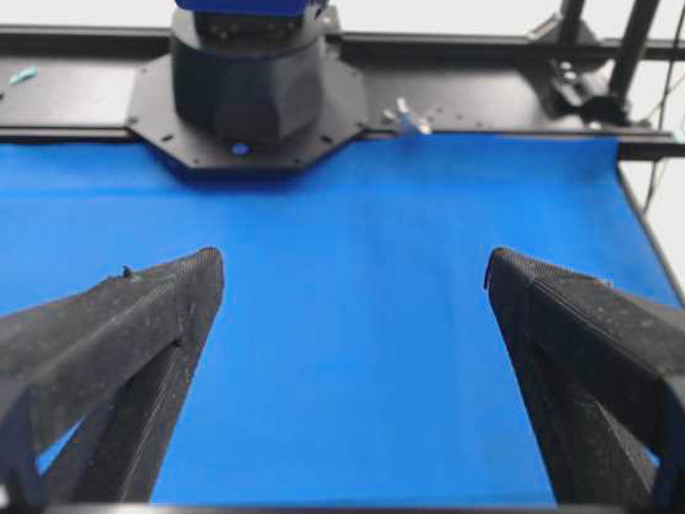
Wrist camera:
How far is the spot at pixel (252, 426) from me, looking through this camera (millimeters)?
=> 459 millimeters.
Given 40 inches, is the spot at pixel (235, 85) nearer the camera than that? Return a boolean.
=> True
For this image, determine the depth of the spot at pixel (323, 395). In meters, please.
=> 0.478 meters.
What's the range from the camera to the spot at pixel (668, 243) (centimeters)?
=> 59.3 centimeters.
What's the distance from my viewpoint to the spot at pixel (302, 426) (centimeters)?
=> 46.1 centimeters.
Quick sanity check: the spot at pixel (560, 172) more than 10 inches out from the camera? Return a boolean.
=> True
